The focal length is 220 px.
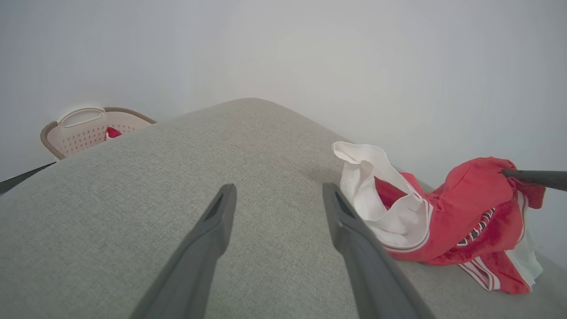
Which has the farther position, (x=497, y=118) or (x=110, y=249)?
(x=497, y=118)

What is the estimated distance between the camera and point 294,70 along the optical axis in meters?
0.61

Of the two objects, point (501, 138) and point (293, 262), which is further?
point (501, 138)

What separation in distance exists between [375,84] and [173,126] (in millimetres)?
490

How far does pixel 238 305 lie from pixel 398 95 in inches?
22.58

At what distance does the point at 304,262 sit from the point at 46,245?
0.663 feet

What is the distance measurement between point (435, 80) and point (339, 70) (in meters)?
0.23

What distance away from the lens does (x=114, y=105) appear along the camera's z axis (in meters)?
0.68

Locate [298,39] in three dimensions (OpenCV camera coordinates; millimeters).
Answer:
(44, -297, 564)

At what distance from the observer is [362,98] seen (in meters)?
0.58

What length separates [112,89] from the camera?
0.65 m

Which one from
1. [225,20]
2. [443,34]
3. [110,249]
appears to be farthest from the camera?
[225,20]

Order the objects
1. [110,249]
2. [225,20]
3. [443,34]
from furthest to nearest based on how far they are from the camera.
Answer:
1. [225,20]
2. [443,34]
3. [110,249]

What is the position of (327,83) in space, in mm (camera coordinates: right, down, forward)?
(125, -190, 596)

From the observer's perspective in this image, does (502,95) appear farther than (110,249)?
Yes

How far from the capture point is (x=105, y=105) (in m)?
0.65

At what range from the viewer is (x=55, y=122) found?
52.7 cm

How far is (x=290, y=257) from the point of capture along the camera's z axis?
0.19 m

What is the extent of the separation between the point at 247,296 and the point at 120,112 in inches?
28.39

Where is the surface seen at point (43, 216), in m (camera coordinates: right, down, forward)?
(-0.195, 0.053, 0.166)

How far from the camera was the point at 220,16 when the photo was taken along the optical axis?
1.947 feet

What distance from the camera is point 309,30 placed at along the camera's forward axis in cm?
54.5

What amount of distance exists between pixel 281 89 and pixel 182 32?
0.36 meters
